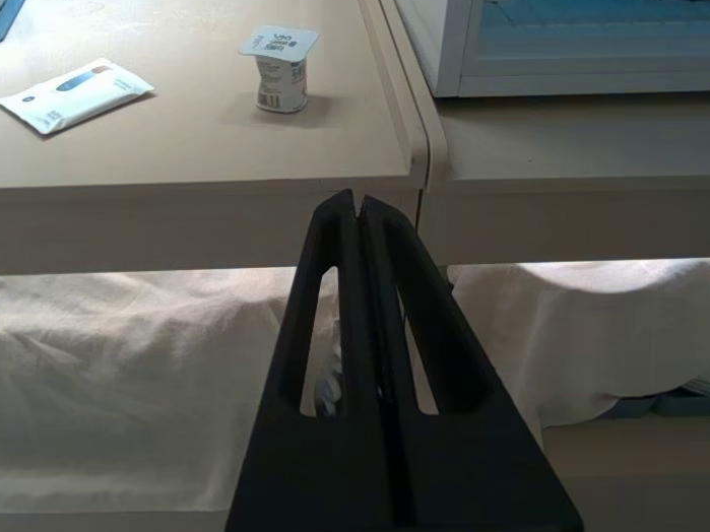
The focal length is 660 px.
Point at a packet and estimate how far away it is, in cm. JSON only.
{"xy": [71, 97], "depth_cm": 64.1}
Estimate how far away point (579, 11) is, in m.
0.673
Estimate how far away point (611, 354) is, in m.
0.850
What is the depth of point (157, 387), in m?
0.849
